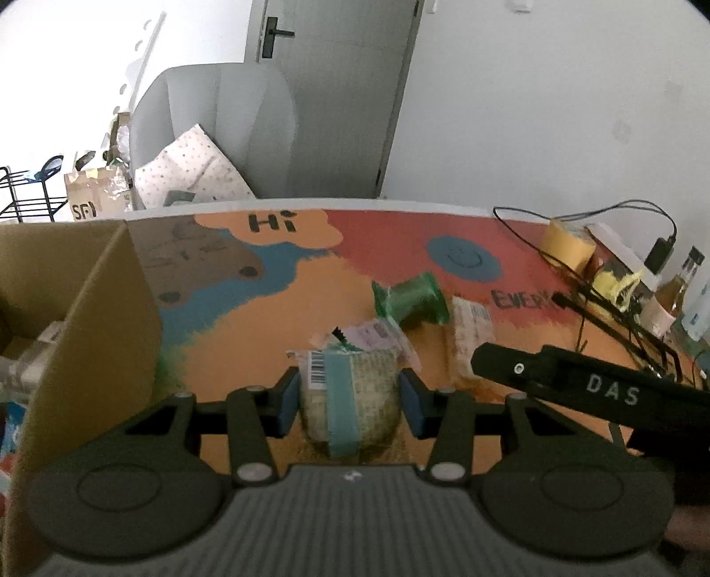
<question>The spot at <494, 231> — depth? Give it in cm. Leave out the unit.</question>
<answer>44.5</answer>
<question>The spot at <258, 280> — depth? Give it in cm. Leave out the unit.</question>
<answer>27.7</answer>
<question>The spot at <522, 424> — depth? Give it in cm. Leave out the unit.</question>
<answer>7.5</answer>
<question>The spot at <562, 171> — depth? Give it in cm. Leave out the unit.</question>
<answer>76.4</answer>
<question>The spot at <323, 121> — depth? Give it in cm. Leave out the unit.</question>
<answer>163.8</answer>
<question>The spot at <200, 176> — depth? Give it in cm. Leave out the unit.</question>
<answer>76.6</answer>
